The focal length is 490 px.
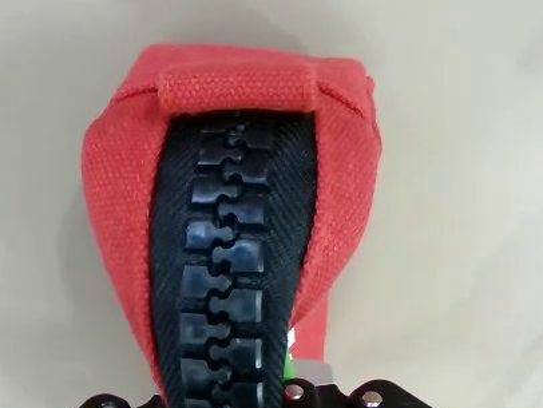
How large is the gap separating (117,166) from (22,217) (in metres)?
0.113

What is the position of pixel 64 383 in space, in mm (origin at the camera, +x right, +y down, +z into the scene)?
(-98, 88, 209)

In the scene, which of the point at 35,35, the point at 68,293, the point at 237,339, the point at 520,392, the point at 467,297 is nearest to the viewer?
the point at 237,339

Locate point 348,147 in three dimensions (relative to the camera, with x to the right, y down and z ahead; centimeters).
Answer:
(1.5, -1.0, 9.0)

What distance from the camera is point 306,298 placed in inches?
3.45

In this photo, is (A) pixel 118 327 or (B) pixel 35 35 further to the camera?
(A) pixel 118 327

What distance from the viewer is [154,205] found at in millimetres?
81

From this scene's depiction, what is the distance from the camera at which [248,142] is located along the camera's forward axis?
81mm

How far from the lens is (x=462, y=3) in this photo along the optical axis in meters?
0.164

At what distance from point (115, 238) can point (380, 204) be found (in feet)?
0.432

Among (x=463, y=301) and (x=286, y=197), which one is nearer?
(x=286, y=197)

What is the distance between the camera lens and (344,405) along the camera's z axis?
0.342ft

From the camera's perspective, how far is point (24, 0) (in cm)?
14.0

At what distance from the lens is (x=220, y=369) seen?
75mm

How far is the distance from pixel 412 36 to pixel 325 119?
0.099 meters

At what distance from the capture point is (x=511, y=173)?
7.77 inches

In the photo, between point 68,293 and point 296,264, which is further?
point 68,293

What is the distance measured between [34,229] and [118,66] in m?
0.073

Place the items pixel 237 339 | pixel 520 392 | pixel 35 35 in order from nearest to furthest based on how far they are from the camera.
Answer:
pixel 237 339, pixel 35 35, pixel 520 392

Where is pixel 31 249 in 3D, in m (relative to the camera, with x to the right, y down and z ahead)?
(-0.096, 0.019, 0.178)

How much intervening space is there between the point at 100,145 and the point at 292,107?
0.036 metres

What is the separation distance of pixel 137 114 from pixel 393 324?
174 millimetres

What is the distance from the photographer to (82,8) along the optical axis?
145 millimetres
